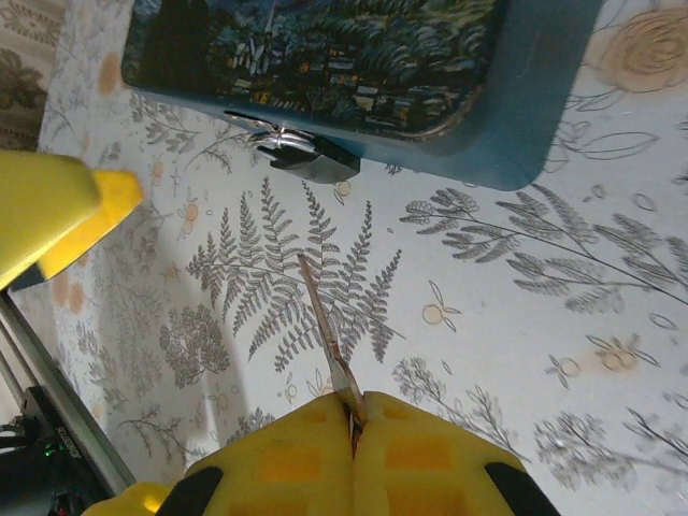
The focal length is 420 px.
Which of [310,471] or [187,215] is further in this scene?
[187,215]

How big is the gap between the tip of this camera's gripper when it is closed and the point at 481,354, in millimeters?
81

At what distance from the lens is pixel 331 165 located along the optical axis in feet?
0.61

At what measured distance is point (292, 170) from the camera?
19.0cm

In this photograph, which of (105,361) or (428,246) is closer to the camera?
(428,246)

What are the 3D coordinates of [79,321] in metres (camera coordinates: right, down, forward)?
(-0.240, 0.057, 0.371)

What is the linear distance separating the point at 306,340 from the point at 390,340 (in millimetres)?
48

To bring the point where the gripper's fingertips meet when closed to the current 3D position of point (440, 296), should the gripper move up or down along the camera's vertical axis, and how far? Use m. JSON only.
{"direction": "up", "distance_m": 0.020}

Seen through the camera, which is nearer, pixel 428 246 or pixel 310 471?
pixel 310 471

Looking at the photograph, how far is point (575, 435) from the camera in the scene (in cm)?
13.7

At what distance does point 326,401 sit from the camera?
0.284 ft

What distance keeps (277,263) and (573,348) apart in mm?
145

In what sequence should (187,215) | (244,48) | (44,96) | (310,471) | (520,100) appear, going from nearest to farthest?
(310,471), (520,100), (244,48), (187,215), (44,96)

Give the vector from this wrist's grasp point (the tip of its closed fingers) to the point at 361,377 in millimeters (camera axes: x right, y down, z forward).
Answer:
(5, 18, 96)

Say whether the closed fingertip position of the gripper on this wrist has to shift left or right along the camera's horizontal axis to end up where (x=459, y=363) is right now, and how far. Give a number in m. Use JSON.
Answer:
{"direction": "right", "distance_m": 0.042}

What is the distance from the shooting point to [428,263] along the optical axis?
173mm

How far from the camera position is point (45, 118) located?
45.6cm

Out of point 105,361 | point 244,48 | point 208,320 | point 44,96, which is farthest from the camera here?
point 44,96

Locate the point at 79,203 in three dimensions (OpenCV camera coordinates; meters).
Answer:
(-0.073, -0.015, 0.113)

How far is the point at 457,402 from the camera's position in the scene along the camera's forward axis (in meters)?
0.16

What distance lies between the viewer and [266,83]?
0.417ft

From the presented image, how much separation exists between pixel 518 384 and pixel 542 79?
101mm

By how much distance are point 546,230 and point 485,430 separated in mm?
77

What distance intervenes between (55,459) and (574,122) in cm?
43.7

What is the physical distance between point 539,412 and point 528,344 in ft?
0.08

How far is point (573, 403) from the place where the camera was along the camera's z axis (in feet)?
0.45

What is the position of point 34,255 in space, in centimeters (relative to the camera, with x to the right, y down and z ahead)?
(-7.7, -0.1, 10.3)
